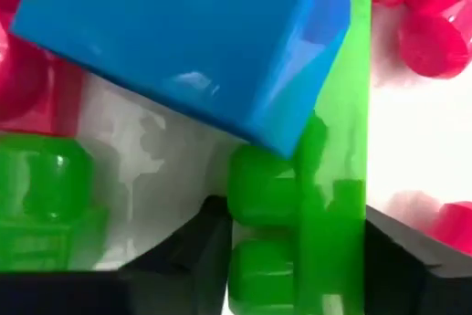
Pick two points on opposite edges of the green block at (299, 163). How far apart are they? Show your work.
Real span ~ 3.8 cm
Edge pixels: (231, 161), (365, 165)
Apparent span = sqrt((365 - 231)**2 + (165 - 161)**2) = 134 px
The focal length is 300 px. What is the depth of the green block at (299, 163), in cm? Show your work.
Depth = focal length * real span / apparent span = 300 * 3.8 / 134 = 8.5 cm
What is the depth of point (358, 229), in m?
0.083
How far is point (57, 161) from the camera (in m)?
0.080
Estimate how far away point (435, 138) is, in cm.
12.0
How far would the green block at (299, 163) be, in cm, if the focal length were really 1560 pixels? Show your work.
Depth = focal length * real span / apparent span = 1560 * 3.8 / 134 = 44.2 cm
